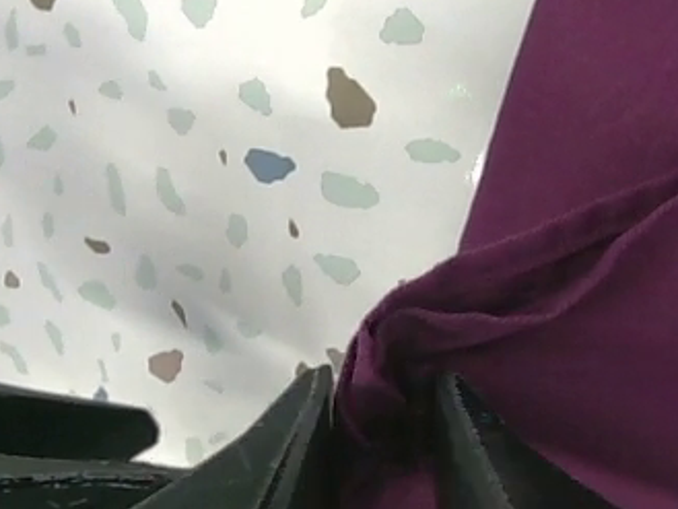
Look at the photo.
I'd like the distance from the camera to the spot at (326, 89). -> 242 millimeters
Estimate the distance from the camera to the spot at (112, 207). -> 311 millimeters
Along the camera's depth axis, how much farther is the spot at (64, 5) than the spot at (650, 176)? -> 125 millimeters
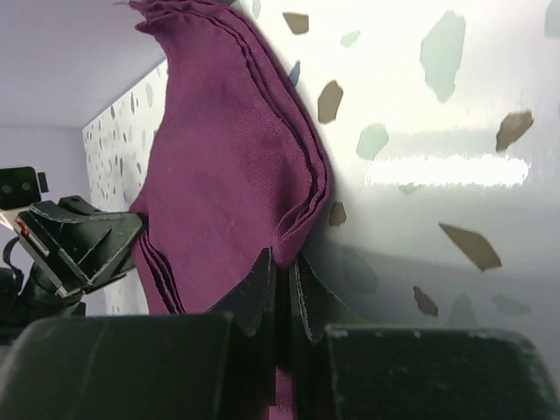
I'd like the distance from the camera to the spot at (129, 88). -> 337 millimeters
Estimate the distance from the camera to the spot at (76, 80). -> 314 millimeters
Along the camera's depth axis, how much farther is the spot at (397, 121) than the spot at (509, 97)? -> 24 millimeters
